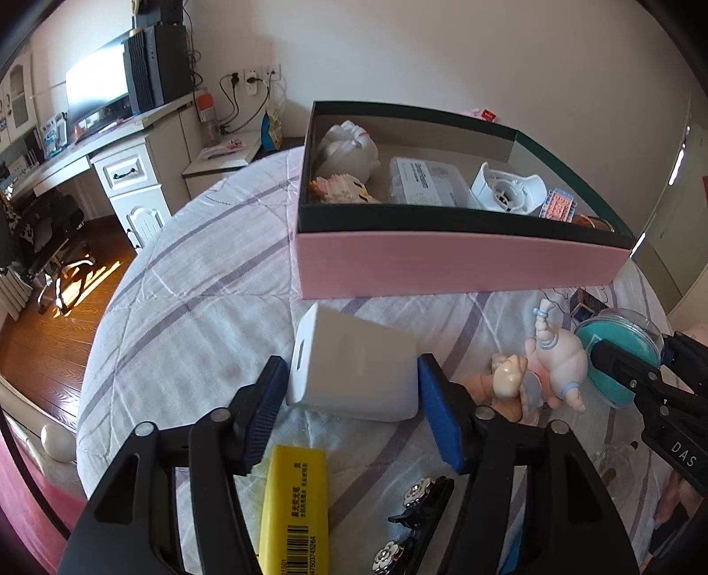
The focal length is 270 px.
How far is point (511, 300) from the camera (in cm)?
15.5
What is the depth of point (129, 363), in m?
0.11
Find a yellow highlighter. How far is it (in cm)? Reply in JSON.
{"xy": [303, 518], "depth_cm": 7.1}
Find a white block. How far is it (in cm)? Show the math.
Pixel: (352, 366)
Endpoints: (347, 416), (368, 321)
Apparent span = √((368 - 347)² + (416 - 321)²) = 97 px
Real span ≈ 3.8 cm
Depth = focal length × real span / apparent span = 270 × 3.8 / 97 = 10.6 cm
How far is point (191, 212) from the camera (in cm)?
20.0
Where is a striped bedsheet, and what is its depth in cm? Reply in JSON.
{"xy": [207, 302], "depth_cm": 14.2}
